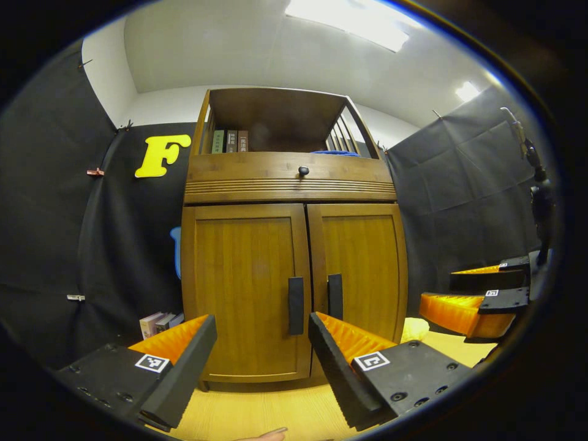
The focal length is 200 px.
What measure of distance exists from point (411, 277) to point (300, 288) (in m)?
0.961

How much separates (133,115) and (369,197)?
6.992 ft

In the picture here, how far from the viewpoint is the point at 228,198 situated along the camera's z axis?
1.348 feet

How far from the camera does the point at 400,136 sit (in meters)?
2.026

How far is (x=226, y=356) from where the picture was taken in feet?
1.070

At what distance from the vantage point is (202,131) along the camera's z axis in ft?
1.630

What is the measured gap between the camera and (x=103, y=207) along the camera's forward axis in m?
0.611

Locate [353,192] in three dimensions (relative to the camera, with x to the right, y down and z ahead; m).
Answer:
(0.153, -0.081, 0.482)

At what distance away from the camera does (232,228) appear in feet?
1.319

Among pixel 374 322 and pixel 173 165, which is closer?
pixel 374 322

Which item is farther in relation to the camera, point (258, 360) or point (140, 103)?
point (140, 103)

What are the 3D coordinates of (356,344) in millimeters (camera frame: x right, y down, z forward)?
(42, 83, 92)

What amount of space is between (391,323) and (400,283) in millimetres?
125

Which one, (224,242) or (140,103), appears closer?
(224,242)

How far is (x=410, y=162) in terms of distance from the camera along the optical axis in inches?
47.19

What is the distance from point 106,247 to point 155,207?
0.345m

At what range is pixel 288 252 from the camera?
0.417 meters
